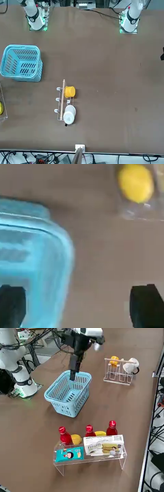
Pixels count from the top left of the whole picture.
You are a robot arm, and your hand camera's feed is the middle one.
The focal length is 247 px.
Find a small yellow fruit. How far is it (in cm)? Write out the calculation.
Pixel: (135, 181)
Opposite edges: (118, 176), (154, 189)
Size in the image = √((154 - 118)² + (189 - 176)²) = 38 px
Physical size ≈ 7.9 cm
Depth = focal length · physical size / size in the image = 247 · 7.9 / 38 = 51.4 cm
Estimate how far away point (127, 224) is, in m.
0.571
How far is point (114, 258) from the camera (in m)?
0.598
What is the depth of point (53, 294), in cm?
39.1
